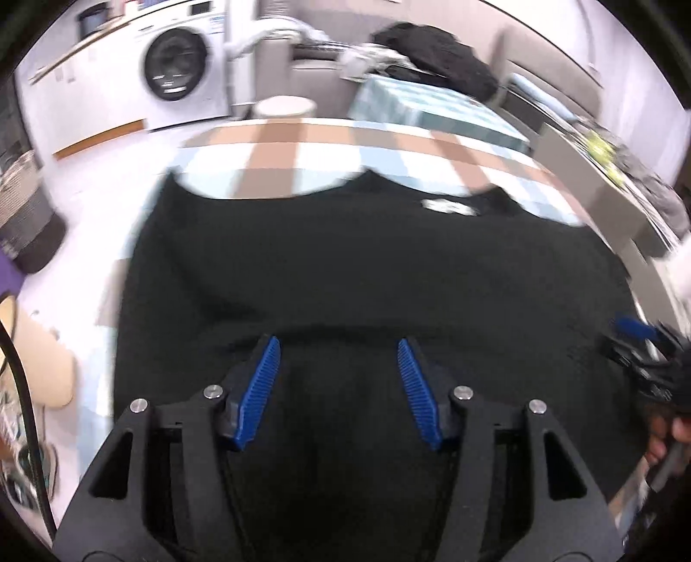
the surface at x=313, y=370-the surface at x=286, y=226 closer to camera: The surface at x=313, y=370
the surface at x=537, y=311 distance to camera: 184 millimeters
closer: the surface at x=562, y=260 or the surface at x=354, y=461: The surface at x=354, y=461
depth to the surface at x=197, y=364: 132 millimeters
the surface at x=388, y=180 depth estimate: 276 millimeters
